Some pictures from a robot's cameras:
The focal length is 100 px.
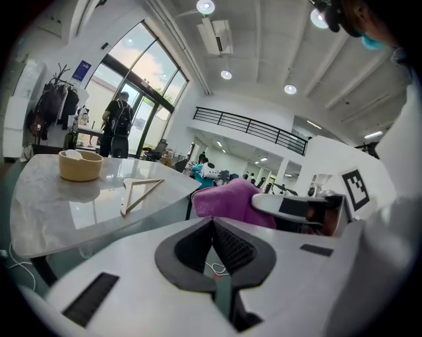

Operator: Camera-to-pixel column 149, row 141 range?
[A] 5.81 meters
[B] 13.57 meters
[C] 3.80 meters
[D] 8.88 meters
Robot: [C]
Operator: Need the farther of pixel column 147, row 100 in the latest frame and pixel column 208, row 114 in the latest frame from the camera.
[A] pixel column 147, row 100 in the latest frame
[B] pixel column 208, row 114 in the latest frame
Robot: [B]
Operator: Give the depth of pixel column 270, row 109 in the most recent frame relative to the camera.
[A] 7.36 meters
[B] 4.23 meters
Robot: [B]
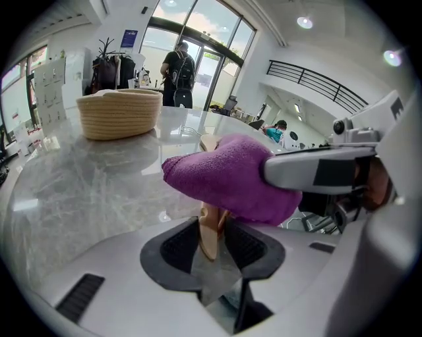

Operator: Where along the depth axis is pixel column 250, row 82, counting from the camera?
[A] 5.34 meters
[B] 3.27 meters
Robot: [B]
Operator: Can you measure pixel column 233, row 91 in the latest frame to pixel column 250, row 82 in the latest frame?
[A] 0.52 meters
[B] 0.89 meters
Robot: [B]
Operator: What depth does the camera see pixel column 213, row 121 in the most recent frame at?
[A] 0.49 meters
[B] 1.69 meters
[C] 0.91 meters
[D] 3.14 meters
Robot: [A]
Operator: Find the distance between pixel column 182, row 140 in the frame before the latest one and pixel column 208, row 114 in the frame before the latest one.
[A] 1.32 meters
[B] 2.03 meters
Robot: [B]
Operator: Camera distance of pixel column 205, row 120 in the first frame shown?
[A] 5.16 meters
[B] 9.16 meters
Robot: [A]
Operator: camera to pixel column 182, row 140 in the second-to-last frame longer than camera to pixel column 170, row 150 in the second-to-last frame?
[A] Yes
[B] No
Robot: [A]
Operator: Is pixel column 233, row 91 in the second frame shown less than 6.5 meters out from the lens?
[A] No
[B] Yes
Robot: [B]
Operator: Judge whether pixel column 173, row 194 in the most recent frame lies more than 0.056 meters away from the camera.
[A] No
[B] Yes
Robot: [B]
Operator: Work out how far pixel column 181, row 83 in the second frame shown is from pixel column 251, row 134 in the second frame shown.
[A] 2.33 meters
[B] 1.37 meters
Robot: [B]
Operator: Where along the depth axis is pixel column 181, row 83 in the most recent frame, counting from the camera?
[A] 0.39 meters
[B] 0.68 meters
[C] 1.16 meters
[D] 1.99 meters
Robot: [C]
